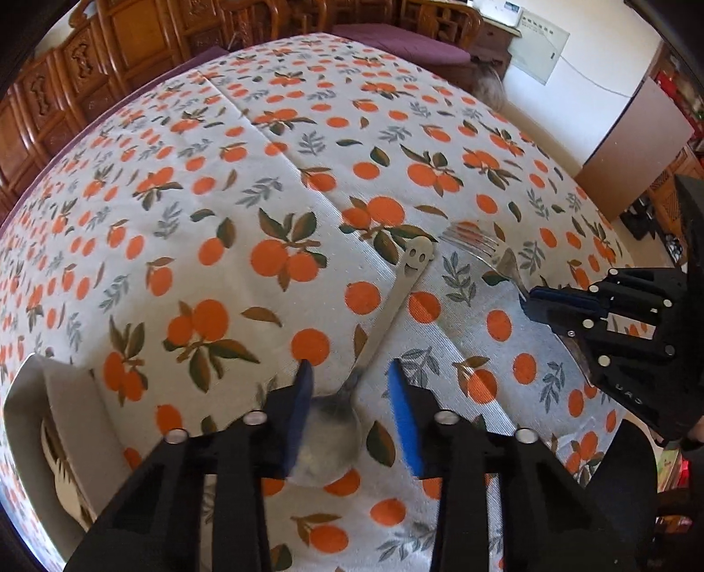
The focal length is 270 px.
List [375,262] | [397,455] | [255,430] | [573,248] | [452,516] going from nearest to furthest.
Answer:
[452,516] < [255,430] < [397,455] < [375,262] < [573,248]

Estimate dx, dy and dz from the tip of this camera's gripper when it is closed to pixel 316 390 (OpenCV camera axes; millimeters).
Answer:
(-19, 14, 7)

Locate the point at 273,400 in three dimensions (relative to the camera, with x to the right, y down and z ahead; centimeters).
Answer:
(-2.6, 3.4, 8.4)

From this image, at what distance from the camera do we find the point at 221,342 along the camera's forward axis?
0.469 feet

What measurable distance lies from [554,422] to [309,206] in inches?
9.16

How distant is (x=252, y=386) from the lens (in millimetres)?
136

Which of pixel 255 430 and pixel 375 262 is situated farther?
pixel 375 262

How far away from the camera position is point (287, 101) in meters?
0.237

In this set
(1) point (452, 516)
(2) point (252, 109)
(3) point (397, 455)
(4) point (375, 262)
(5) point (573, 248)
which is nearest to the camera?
(1) point (452, 516)

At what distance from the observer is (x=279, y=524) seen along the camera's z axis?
107 mm

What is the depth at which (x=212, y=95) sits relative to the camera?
24.9 cm

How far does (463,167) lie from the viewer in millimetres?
210

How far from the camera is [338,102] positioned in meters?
0.238

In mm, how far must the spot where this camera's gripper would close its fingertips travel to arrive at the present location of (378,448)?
47

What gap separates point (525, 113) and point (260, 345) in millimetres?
1801

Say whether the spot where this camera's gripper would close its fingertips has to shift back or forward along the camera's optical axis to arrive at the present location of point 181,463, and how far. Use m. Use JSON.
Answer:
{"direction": "back", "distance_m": 0.079}

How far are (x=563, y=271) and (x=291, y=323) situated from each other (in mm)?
221

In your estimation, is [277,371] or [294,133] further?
[294,133]

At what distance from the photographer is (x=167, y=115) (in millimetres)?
235

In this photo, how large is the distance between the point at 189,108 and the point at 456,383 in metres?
0.415

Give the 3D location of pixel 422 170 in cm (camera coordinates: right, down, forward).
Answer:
(5.9, -10.8, 20.2)

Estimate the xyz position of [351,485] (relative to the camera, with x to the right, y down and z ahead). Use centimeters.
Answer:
(0.0, 9.9, 12.0)

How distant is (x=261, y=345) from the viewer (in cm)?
14.4

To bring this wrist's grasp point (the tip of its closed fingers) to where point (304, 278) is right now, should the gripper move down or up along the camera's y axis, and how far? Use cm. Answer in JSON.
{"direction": "up", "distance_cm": 4.7}

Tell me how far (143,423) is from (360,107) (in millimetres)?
337

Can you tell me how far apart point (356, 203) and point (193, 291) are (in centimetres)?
12.6

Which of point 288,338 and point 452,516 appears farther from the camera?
point 288,338
